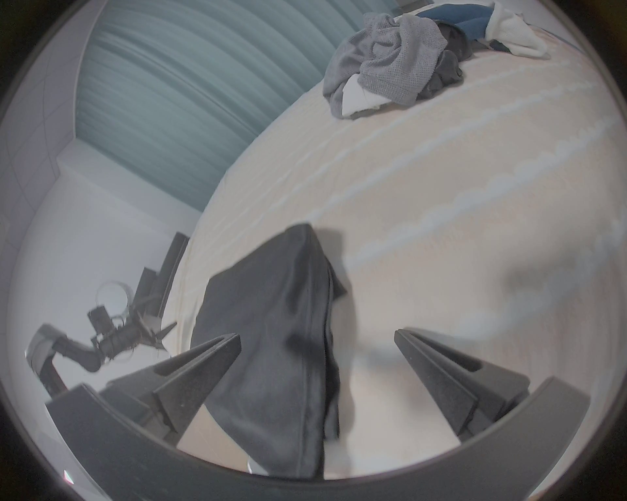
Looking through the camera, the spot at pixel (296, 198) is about 0.24 metres away.
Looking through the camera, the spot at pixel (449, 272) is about 0.09 metres away.
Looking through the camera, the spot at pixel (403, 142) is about 0.15 metres away.
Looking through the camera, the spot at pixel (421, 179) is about 0.12 metres away.
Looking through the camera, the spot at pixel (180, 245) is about 2.01 metres away.
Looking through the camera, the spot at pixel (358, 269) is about 0.13 metres away.
